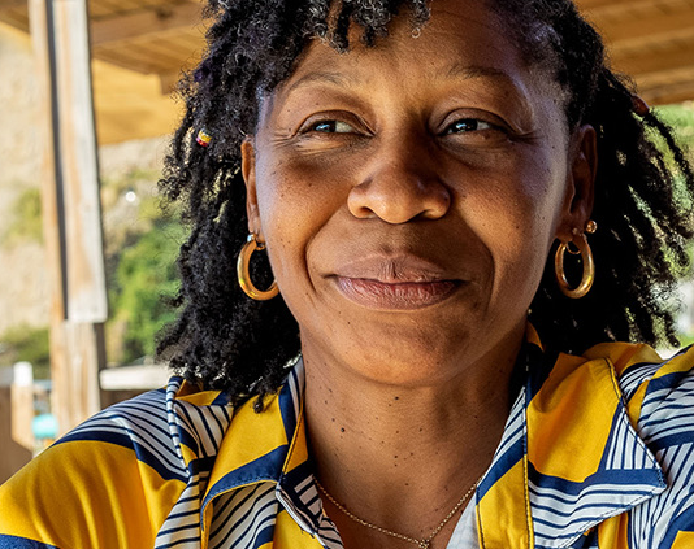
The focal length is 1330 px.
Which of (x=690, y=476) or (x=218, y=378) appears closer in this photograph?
(x=690, y=476)

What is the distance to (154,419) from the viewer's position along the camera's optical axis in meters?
1.79

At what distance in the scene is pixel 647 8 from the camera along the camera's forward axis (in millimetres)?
7455

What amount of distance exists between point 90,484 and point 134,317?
52563 mm

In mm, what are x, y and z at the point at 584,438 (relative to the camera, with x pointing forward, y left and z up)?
(1654, -289, -202)

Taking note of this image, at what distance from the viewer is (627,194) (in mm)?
2097

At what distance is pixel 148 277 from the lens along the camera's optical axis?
5384 cm

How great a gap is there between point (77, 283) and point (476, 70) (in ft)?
10.4

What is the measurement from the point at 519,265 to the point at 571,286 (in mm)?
330

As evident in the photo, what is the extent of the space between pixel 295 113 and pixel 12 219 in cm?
7117

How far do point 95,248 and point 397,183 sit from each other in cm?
316

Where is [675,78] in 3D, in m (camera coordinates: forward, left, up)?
(8.97, -2.11, 1.26)

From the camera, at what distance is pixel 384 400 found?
1.71 m

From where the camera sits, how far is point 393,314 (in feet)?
5.33

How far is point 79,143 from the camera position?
474cm

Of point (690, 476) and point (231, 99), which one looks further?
point (231, 99)

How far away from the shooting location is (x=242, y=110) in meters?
1.88

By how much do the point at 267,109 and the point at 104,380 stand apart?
2.99 meters

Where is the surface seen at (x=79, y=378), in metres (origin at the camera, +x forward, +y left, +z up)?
(4.59, 0.93, -0.36)

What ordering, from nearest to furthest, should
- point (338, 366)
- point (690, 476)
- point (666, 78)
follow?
point (690, 476) < point (338, 366) < point (666, 78)

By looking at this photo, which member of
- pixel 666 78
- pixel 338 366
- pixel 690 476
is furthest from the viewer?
pixel 666 78

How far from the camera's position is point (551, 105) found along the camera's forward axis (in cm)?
178
